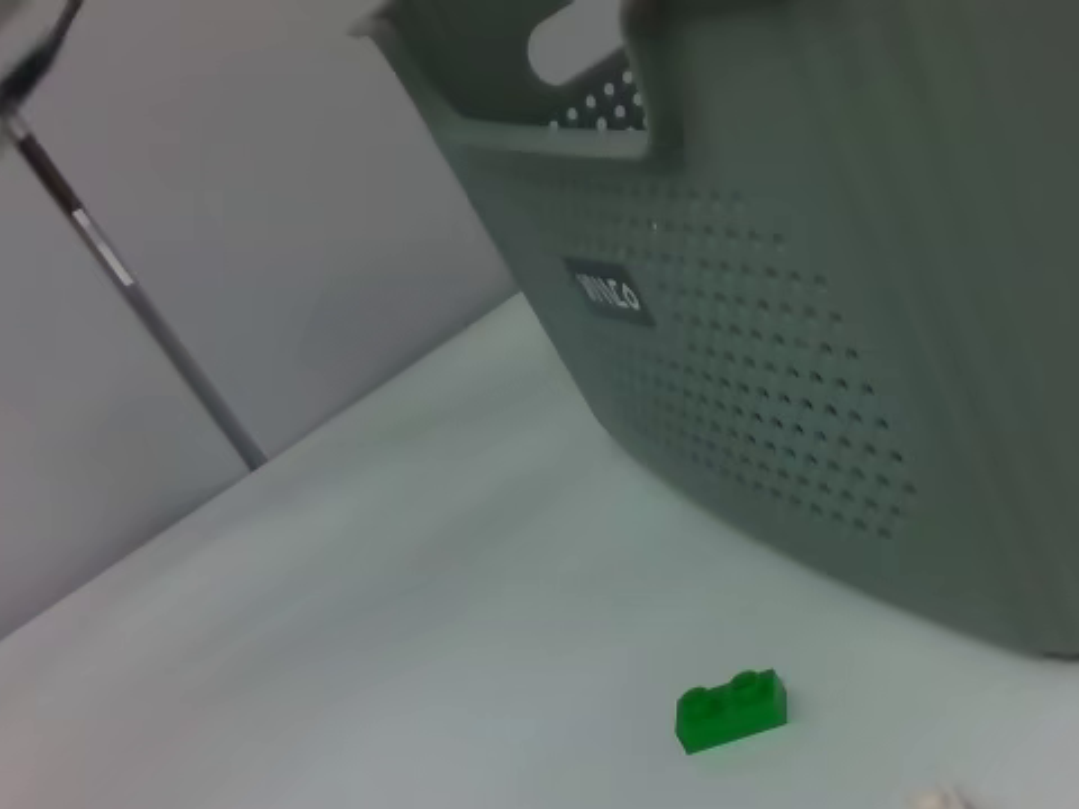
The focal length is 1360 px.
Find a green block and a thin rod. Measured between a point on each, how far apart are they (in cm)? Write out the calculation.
Green block: at (729, 711), depth ≈ 39.3 cm
Thin rod: at (120, 270), depth ≈ 75.6 cm
Gap in the image plane ≈ 36.7 cm
Depth gap = 75.6 - 39.3 = 36.3 cm
Straight-line distance = √(gap in the image plane² + depth gap²) = √(36.7² + 36.3²) = 51.6 cm
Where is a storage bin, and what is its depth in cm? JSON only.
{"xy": [972, 338], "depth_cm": 29.3}
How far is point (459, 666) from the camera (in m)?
0.505
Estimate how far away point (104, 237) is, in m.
0.746
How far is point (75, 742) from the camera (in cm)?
61.1
